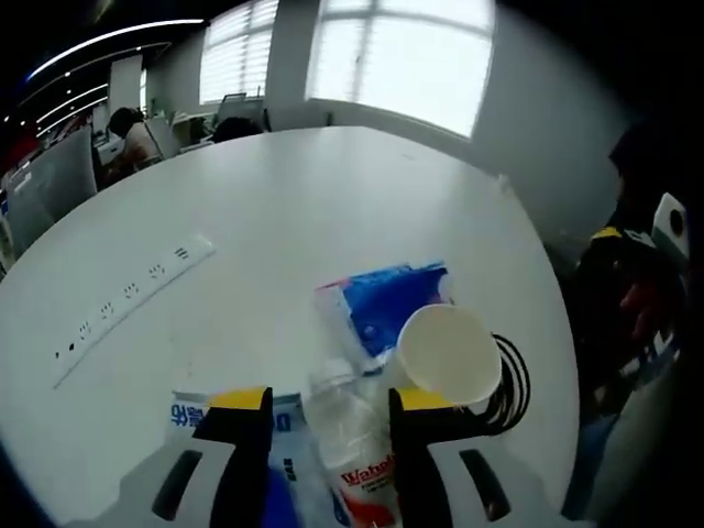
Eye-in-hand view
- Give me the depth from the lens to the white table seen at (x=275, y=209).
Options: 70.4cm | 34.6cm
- 34.6cm
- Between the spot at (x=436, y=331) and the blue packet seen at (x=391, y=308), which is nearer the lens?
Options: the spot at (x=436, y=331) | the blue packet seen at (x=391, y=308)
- the spot at (x=436, y=331)
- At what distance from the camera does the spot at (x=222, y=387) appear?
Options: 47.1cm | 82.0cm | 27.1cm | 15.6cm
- 15.6cm
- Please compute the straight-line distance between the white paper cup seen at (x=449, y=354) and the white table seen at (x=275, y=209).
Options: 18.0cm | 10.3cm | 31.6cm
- 31.6cm
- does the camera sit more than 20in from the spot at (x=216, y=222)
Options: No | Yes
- No
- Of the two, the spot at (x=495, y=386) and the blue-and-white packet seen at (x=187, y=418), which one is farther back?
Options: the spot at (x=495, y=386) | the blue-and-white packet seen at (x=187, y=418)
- the blue-and-white packet seen at (x=187, y=418)
